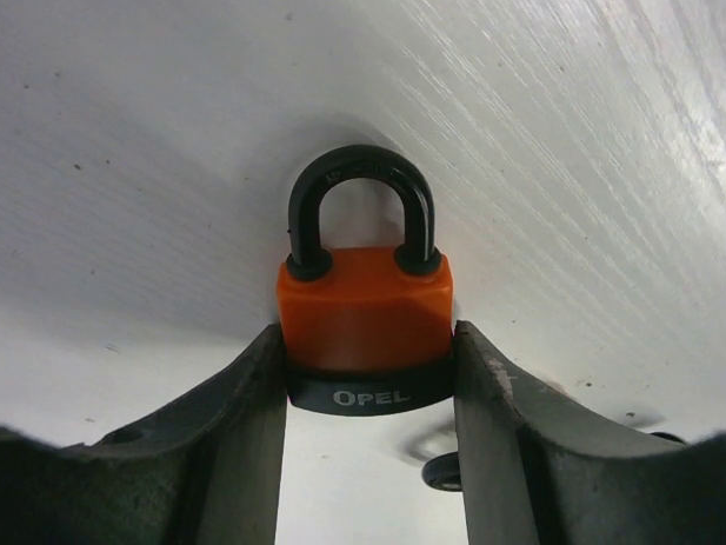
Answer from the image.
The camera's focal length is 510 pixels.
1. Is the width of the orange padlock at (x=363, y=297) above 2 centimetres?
Yes
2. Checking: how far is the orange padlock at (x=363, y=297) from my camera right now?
Approximately 4.6 inches
